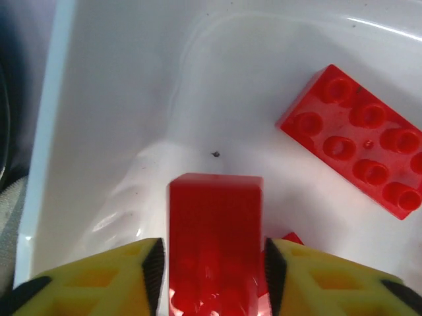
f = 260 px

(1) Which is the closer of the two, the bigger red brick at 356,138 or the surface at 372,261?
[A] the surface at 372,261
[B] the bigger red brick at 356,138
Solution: [B] the bigger red brick at 356,138
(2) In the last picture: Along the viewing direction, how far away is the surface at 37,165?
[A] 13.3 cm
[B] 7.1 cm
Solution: [B] 7.1 cm
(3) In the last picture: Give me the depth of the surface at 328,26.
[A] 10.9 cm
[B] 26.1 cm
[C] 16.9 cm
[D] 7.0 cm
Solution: [A] 10.9 cm
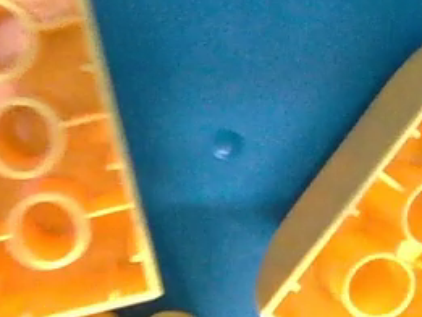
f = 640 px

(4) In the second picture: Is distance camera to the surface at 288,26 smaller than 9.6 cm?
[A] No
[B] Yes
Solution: [A] No
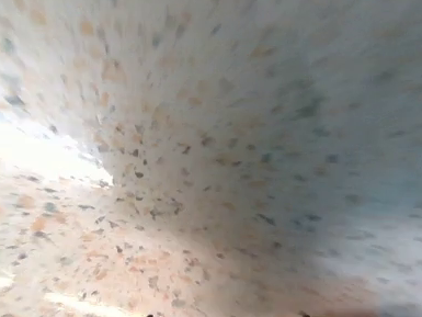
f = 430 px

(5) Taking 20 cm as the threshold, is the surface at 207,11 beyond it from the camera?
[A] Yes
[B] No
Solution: [B] No
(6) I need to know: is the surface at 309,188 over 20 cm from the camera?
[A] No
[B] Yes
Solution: [A] No
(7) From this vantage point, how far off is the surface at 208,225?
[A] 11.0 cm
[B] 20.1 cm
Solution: [A] 11.0 cm
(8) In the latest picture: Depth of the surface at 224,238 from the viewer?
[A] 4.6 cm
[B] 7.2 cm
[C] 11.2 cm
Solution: [C] 11.2 cm
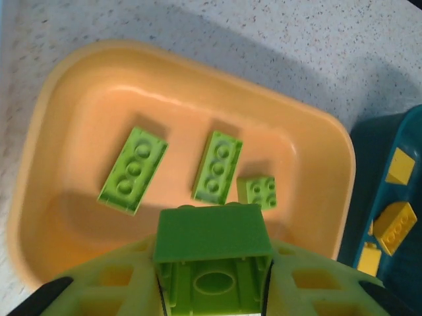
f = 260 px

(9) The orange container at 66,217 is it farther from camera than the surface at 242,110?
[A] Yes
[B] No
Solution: [B] No
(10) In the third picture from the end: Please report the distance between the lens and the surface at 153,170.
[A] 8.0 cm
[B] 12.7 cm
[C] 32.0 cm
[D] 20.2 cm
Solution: [B] 12.7 cm
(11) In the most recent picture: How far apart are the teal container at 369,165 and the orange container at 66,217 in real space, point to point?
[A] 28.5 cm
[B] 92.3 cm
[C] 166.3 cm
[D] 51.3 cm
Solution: [A] 28.5 cm
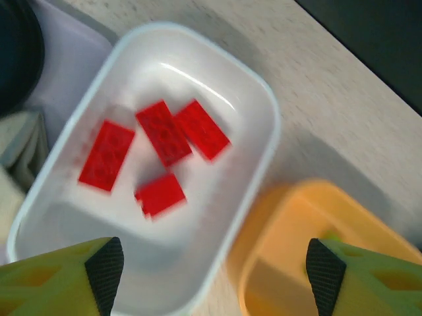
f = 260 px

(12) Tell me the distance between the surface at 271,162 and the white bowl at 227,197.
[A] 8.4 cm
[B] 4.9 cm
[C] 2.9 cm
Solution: [A] 8.4 cm
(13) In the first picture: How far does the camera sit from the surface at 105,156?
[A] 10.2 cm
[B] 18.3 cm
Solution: [A] 10.2 cm
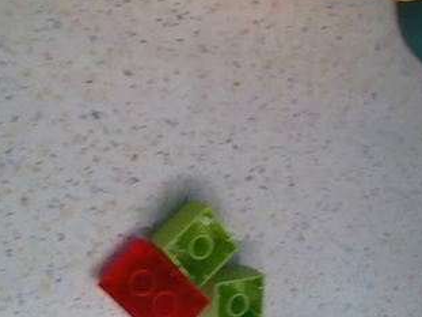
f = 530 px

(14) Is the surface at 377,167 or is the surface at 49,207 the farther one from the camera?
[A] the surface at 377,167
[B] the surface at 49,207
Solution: [A] the surface at 377,167
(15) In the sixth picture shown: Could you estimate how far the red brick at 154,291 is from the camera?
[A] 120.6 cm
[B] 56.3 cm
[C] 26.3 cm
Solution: [C] 26.3 cm
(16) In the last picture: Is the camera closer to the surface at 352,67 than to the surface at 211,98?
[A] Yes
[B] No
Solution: [B] No
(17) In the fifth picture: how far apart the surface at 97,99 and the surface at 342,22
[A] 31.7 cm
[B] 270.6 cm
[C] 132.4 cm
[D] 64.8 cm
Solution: [A] 31.7 cm
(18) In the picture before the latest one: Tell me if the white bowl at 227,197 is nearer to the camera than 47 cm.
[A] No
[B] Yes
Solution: [B] Yes
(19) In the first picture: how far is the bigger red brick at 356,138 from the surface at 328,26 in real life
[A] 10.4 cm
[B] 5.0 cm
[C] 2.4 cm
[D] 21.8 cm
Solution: [B] 5.0 cm
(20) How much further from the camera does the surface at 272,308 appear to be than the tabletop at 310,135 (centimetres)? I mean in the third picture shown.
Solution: 2.6 cm
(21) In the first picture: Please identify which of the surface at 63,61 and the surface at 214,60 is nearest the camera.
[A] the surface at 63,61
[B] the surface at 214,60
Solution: [A] the surface at 63,61
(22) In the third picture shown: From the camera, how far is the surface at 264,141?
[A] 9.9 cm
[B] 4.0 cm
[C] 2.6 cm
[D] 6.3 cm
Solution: [A] 9.9 cm
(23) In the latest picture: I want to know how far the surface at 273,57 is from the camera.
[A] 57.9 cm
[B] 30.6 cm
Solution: [B] 30.6 cm
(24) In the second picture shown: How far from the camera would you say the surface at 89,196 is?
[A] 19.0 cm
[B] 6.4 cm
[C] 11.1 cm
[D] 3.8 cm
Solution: [C] 11.1 cm
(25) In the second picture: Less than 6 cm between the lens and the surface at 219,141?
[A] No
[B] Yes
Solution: [A] No
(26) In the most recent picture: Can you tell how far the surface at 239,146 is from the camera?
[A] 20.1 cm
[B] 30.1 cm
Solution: [B] 30.1 cm
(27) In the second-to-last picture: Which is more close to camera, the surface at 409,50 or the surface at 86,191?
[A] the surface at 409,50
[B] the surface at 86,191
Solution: [B] the surface at 86,191
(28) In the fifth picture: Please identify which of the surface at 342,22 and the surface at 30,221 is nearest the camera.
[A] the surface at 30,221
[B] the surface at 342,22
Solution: [A] the surface at 30,221
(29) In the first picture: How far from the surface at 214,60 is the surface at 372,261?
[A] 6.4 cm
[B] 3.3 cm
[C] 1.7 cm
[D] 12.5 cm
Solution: [D] 12.5 cm
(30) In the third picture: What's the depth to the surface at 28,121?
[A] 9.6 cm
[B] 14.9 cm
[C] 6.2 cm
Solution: [A] 9.6 cm
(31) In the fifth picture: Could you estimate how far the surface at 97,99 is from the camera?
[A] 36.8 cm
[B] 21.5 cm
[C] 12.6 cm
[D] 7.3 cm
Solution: [B] 21.5 cm
